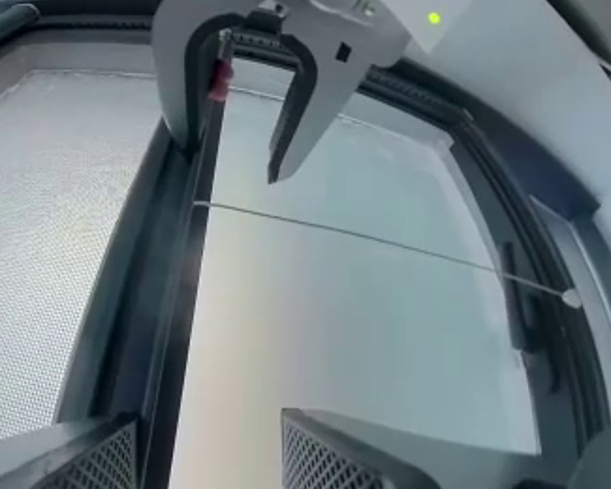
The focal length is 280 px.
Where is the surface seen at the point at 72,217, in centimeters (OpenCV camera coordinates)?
(-19.6, -3.0, 19.1)

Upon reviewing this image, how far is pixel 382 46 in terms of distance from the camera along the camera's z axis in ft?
0.44

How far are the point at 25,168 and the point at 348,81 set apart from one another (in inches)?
11.90

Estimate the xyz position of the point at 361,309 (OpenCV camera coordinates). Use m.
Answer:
(0.052, 0.057, 0.262)

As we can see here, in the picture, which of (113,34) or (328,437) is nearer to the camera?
(328,437)

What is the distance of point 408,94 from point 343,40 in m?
0.43

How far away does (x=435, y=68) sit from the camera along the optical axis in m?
0.51

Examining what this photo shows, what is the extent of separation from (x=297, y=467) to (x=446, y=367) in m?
0.22

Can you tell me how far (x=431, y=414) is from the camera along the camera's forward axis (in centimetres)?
22.9

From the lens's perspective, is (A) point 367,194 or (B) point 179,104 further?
(A) point 367,194

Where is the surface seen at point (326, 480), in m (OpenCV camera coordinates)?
(0.013, 0.081, 0.083)

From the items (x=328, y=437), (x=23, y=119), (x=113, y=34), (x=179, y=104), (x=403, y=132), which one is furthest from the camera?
(x=403, y=132)

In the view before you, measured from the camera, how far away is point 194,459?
13.4cm

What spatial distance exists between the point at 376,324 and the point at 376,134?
14.33 inches

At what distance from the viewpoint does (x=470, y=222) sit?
46.8cm

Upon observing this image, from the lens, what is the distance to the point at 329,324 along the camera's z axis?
237mm

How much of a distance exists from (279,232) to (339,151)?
20.5 centimetres

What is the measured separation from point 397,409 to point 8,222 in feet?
1.22

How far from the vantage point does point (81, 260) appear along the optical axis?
173mm

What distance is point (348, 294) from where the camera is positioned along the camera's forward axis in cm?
26.5

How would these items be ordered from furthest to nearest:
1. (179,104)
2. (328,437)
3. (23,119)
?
1. (23,119)
2. (179,104)
3. (328,437)

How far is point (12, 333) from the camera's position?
4.59 inches
